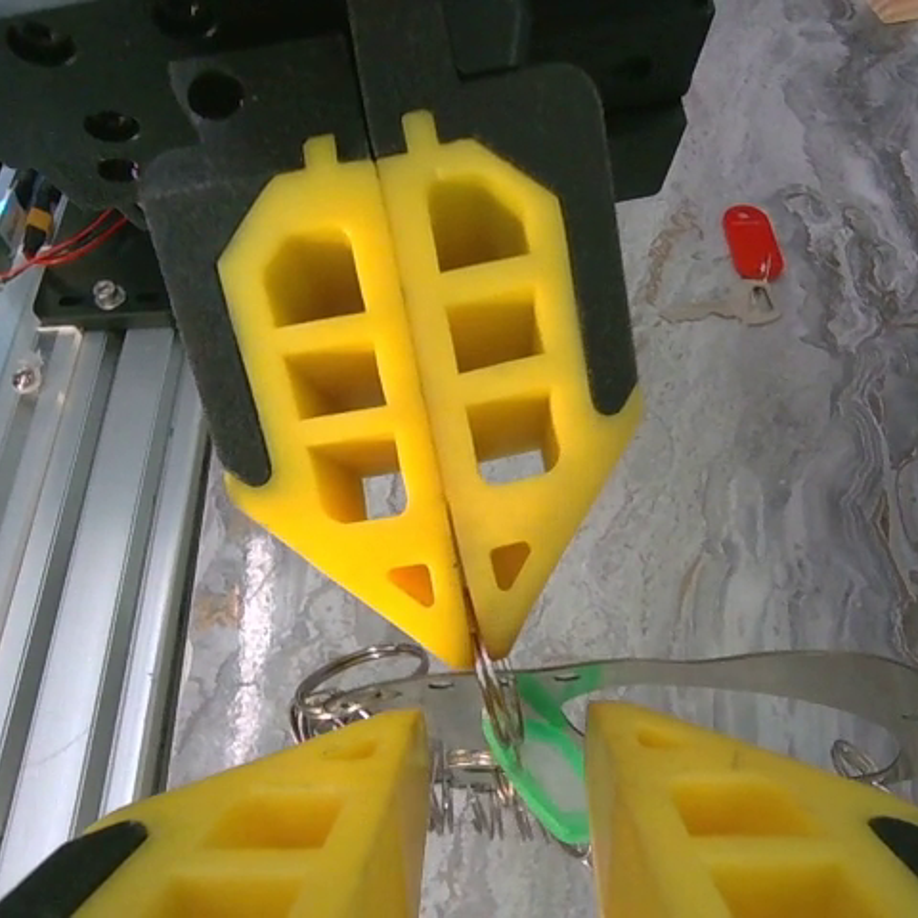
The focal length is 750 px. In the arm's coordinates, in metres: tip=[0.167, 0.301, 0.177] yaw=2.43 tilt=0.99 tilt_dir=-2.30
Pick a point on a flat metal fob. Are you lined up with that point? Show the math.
Flat metal fob: at (804, 679)
Going straight down, the gripper lands at: (498, 847)
Error right in the picture ≈ 0.105 m
Error up in the picture ≈ 0.050 m
Picture right, in the arm's axes = (cos(yaw), sin(yaw)) = (cos(2.43), sin(2.43)) = (-0.757, 0.653)
Picture up, in the arm's axes = (-sin(yaw), cos(yaw)) = (-0.653, -0.757)
Move = error right × picture right + error up × picture up = 0.105 × (-0.757, 0.653) + 0.050 × (-0.653, -0.757) = (-0.112, 0.031) m
Target = tip + move = (0.167, 0.301) + (-0.112, 0.031) = (0.055, 0.332) m
Length of the move = √((-0.112)² + 0.031²) = 0.116 m
Lined up (within 0.02 m)? 0.116 ≥ 0.02, so no
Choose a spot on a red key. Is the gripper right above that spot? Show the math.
Red key: at (752, 240)
Going straight down, the gripper lands at: (498, 847)
Error right in the picture ≈ 0.122 m
Error up in the picture ≈ 0.252 m
Picture right, in the arm's axes = (cos(yaw), sin(yaw)) = (cos(2.43), sin(2.43)) = (-0.757, 0.653)
Picture up, in the arm's axes = (-sin(yaw), cos(yaw)) = (-0.653, -0.757)
Move = error right × picture right + error up × picture up = 0.122 × (-0.757, 0.653) + 0.252 × (-0.653, -0.757) = (-0.257, -0.111) m
Target = tip + move = (0.167, 0.301) + (-0.257, -0.111) = (-0.090, 0.190) m
Length of the move = √((-0.257)² + (-0.111)²) = 0.280 m
Lined up (within 0.02 m)? 0.280 ≥ 0.02, so no
